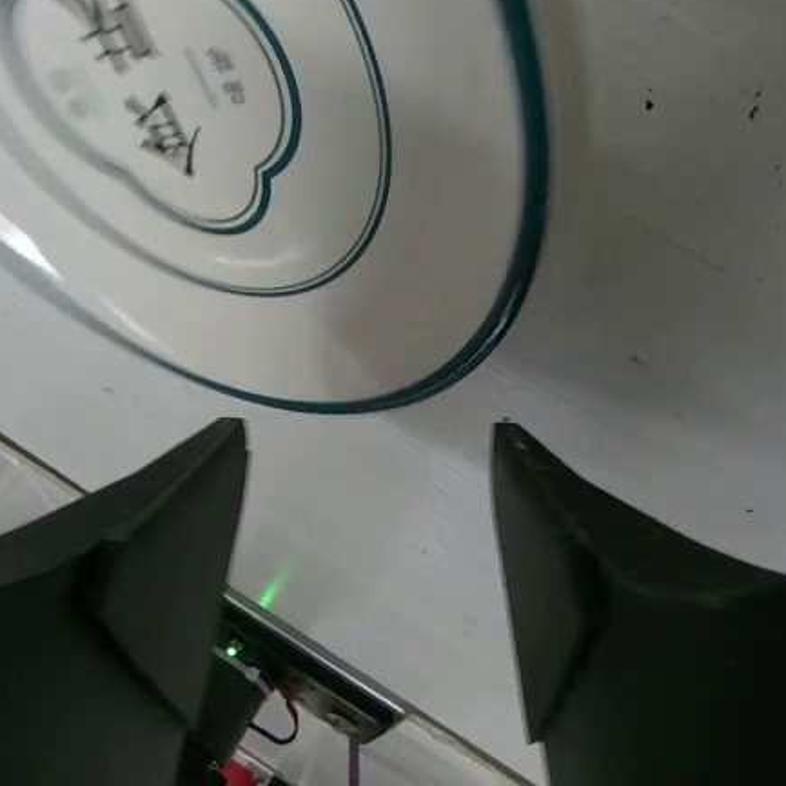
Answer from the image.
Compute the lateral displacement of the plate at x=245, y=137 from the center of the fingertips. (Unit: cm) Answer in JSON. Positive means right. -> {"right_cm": -2.8}
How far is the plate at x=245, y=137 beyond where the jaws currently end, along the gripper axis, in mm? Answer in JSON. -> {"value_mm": 58}
